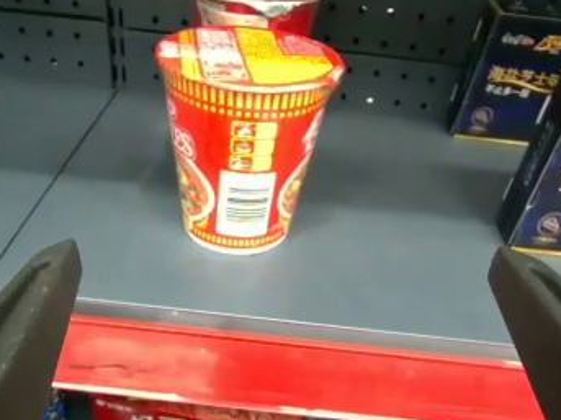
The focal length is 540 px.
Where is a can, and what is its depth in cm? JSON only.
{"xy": [251, 79], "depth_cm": 25.9}
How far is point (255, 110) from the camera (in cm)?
26.0
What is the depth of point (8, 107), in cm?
45.4
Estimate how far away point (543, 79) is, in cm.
46.1
